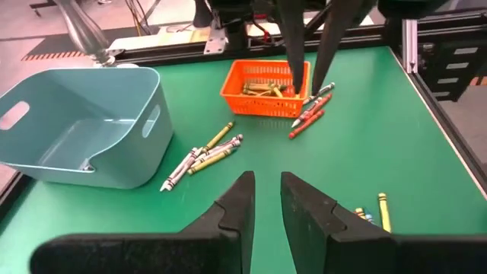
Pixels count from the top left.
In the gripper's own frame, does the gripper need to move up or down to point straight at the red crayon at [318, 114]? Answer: Down.
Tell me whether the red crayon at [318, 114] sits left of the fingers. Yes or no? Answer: No
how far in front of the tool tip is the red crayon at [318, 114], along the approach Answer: 34.0 cm.
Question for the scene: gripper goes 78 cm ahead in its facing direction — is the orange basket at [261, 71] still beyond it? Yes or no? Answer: No
